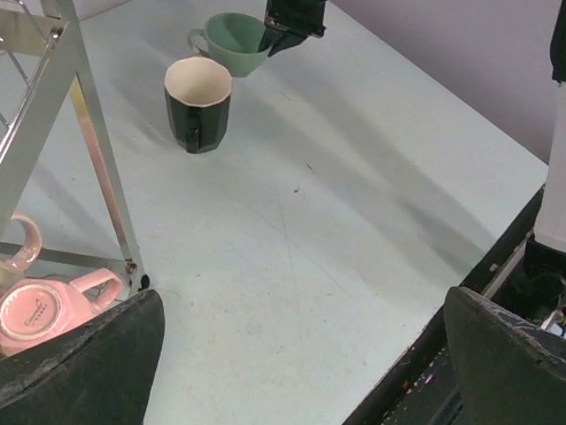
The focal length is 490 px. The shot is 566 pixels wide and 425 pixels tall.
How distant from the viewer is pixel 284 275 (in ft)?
2.054

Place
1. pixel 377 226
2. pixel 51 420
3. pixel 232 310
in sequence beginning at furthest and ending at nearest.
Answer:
pixel 377 226 → pixel 232 310 → pixel 51 420

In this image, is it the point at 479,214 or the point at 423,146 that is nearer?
the point at 479,214

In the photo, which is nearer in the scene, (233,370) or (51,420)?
(51,420)

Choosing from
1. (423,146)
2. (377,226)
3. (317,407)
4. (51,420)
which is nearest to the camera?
(51,420)

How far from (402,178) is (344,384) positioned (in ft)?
1.061

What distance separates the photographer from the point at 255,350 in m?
0.569

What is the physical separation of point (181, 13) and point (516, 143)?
0.605 meters

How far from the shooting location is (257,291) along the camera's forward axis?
61.0 centimetres

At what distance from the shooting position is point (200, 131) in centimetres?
64.9

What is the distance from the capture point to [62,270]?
57.9 centimetres

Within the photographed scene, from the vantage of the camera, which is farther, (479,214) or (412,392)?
(479,214)

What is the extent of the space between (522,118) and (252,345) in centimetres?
61.2

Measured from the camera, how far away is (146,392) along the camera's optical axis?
0.135 metres

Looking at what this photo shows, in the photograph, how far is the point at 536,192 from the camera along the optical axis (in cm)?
76.6

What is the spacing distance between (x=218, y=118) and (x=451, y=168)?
369 millimetres

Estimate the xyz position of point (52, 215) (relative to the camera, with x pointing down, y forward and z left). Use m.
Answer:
(0.004, 0.626, 0.286)

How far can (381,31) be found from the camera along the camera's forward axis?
37.57 inches

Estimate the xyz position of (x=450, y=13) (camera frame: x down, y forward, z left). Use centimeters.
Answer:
(-33.5, 83.3, -28.3)

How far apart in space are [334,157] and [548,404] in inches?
26.31

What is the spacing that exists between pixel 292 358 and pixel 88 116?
355 mm

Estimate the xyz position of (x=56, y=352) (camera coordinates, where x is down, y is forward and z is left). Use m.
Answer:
(0.027, 0.096, 0.044)

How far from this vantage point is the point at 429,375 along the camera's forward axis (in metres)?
0.580
